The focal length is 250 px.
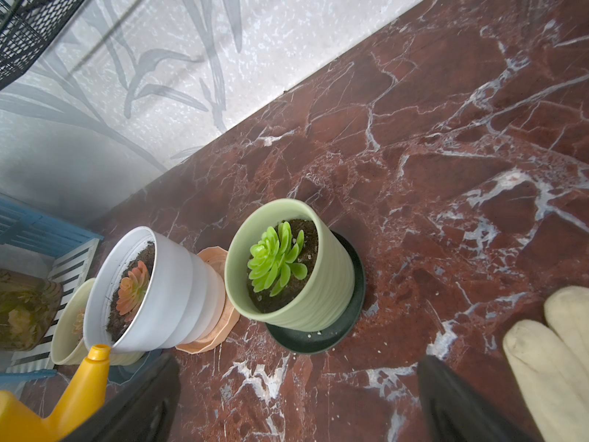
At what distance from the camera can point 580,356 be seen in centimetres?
15.9

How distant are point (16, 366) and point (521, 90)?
3.306ft

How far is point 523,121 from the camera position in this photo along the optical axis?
9.64 inches

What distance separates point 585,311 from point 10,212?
0.895m

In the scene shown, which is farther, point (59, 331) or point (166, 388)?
point (59, 331)

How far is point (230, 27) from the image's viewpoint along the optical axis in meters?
0.431

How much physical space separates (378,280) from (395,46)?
339 mm

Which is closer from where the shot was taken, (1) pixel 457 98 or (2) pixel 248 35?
(1) pixel 457 98

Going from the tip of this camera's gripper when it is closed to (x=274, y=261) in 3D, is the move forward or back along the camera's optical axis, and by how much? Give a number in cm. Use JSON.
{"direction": "forward", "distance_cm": 12.7}

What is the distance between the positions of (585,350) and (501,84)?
24.9cm

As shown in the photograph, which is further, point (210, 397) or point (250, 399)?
point (210, 397)

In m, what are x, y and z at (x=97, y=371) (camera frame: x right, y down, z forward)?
(-0.173, 0.123, 0.219)

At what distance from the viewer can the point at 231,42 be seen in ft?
1.472

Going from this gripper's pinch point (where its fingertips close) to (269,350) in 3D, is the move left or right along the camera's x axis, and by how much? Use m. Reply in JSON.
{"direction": "left", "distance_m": 0.030}

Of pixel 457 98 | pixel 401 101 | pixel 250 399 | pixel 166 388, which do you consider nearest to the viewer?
pixel 166 388

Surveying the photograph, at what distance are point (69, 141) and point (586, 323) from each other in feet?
2.752

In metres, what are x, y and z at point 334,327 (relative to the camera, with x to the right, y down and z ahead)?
(0.041, 0.101, 0.251)

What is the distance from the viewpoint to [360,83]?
0.388 metres

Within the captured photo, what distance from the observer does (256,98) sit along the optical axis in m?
0.529

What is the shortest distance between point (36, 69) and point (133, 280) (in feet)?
1.491

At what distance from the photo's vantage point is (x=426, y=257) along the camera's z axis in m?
0.240

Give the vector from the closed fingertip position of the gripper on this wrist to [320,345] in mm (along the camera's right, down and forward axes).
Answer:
(25, 65, 152)

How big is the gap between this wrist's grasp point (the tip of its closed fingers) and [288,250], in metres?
0.131

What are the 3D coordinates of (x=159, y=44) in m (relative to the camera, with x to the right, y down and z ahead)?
(-0.238, -0.290, 0.442)

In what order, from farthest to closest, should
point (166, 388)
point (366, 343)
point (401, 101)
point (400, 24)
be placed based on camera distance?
point (400, 24)
point (401, 101)
point (366, 343)
point (166, 388)

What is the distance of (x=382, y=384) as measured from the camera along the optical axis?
216 millimetres

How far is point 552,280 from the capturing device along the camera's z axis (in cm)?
18.8
